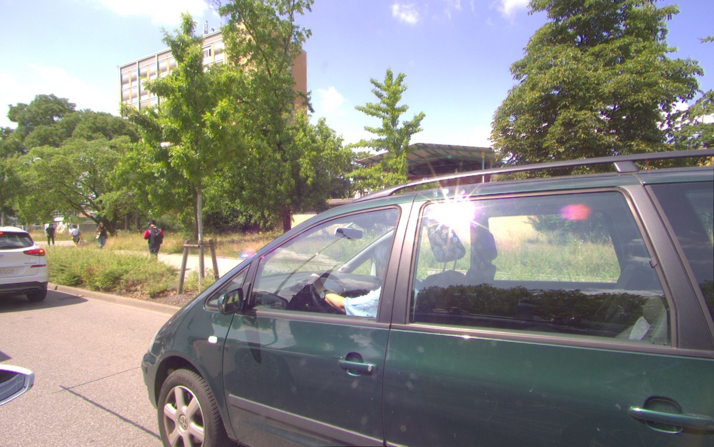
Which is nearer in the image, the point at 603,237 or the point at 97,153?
the point at 603,237

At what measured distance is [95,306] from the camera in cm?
764

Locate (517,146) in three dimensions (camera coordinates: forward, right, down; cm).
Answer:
(1456, 637, -322)

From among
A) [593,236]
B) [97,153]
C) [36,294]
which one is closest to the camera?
[593,236]

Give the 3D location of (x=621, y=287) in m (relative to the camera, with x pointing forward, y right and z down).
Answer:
(2.50, 1.81, 0.37)

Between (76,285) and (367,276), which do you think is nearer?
(367,276)

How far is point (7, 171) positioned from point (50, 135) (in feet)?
149

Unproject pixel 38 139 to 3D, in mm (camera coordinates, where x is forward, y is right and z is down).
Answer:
(48636, -42560, -11656)

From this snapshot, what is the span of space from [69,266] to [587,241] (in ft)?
42.5

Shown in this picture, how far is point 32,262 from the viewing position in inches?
301

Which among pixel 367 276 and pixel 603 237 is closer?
pixel 603 237

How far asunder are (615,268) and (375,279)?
2.18 metres

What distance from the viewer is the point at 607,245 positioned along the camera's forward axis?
1.37m

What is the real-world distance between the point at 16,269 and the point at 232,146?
493 centimetres

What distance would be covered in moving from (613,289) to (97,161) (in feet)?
108

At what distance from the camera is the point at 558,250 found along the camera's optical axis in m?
1.36

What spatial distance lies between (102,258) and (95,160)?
25.8 metres

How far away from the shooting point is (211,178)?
886 centimetres

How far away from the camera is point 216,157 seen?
7.85m

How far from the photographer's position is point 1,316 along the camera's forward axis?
21.7 feet

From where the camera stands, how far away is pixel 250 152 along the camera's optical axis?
28.5 ft

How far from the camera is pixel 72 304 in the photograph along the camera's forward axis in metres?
7.76

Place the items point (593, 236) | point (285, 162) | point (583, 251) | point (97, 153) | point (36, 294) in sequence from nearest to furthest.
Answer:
point (593, 236) < point (583, 251) < point (36, 294) < point (285, 162) < point (97, 153)
